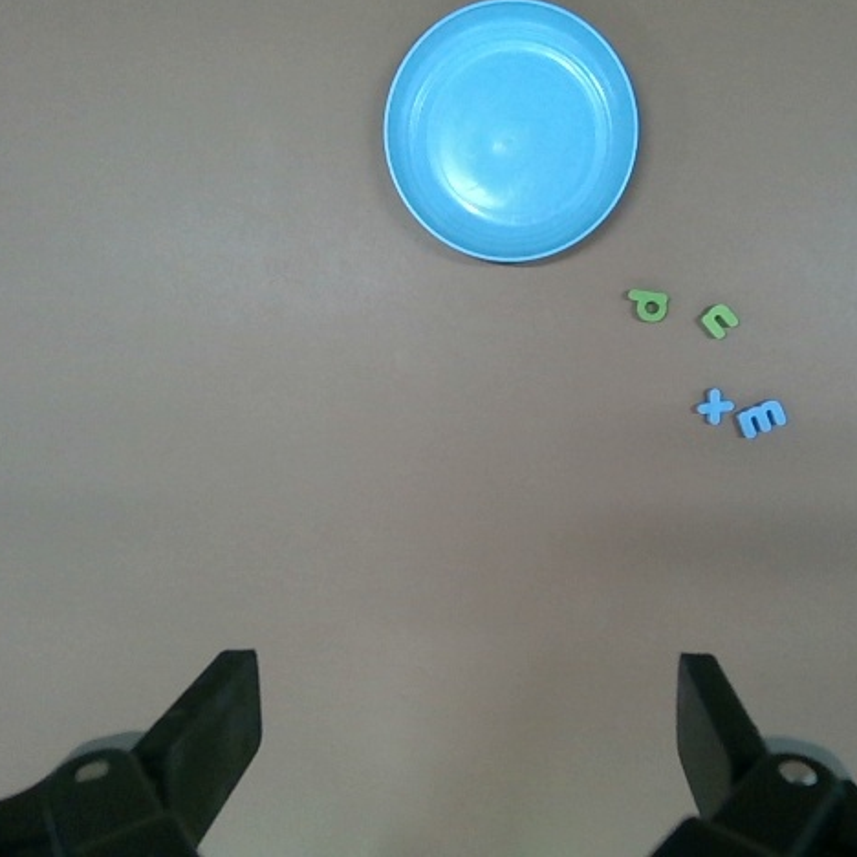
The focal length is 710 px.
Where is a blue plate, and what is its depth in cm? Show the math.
Location: (513, 105)
Opposite edges: (385, 130), (638, 130)
Size in pixels = 638 - 385 = 253 px
True size ≈ 19.8 cm
Depth = focal length * true size / size in pixels = 710 * 19.8 / 253 = 55.6 cm
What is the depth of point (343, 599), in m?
0.633
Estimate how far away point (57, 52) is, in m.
0.574
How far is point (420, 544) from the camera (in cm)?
62.5
